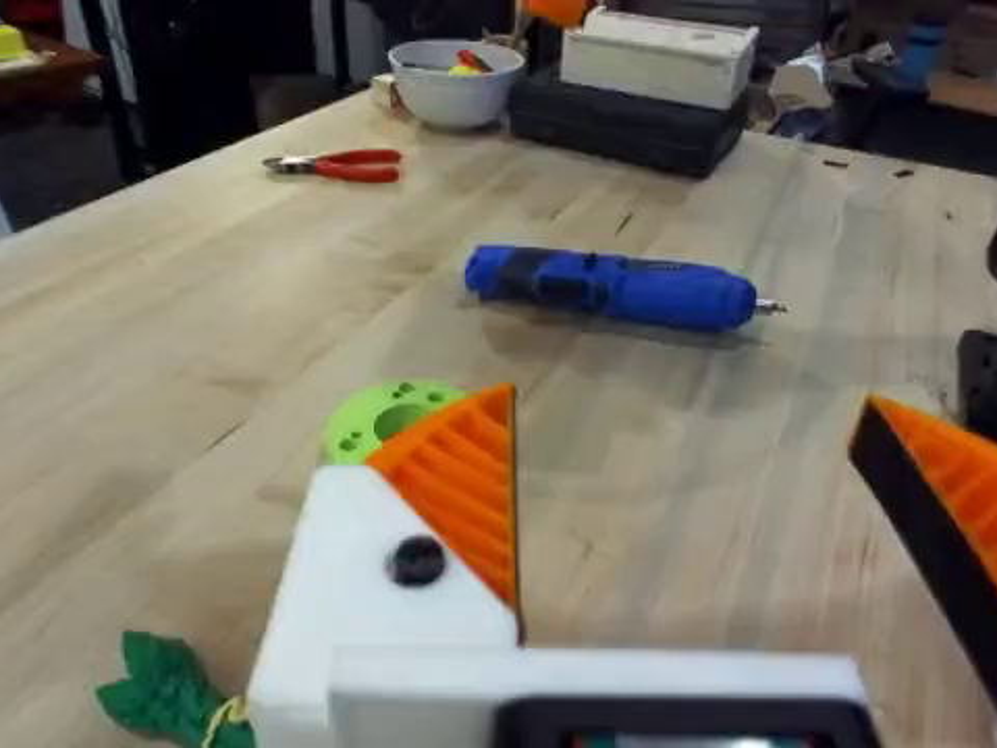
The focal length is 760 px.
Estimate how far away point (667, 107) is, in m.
0.78
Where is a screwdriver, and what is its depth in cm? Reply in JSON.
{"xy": [651, 291], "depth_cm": 51.8}
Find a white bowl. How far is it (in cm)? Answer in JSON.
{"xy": [447, 100], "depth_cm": 82.0}
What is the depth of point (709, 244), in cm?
65.6
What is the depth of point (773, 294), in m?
0.59
